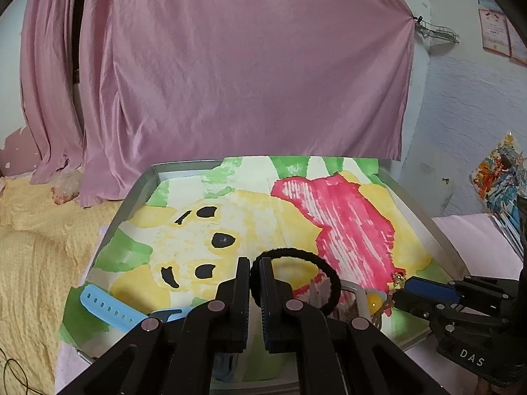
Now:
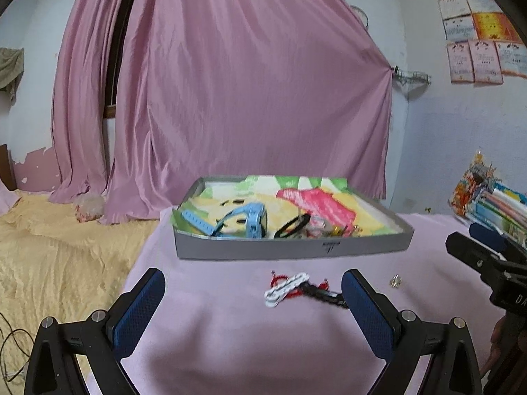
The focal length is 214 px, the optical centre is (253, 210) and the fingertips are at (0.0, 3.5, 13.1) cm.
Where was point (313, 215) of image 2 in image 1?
[333, 241]
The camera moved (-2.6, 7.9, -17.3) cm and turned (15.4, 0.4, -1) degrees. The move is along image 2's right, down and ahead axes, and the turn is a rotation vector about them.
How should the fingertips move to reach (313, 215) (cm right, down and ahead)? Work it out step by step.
In image 1: (333, 241)
Lens distortion: small
Corrected for the turn = (333, 241) rotated by (-15.4, -0.4, 1) degrees = (337, 305)
Disparity in y = 305 - 215 = 90 px
Pixels from centre = 305 - 210 = 95 px
Depth = (focal length · move down - pixels from centre · move ahead) / disparity = (214 · 7.9 - 95 · (-17.3)) / 90 = (1690.6 - (-1643.5)) / 90 = 3334.1 / 90 = 37.0 cm
Right of the camera ≈ 10.6 cm
Down from the camera ≈ 1.0 cm
Offset = (right, down, depth) - fingertips = (10.6, 1.0, 37.0) - (0.0, 3.5, 13.1) = (10.6, -2.5, 23.9) cm
Between the fingers? no
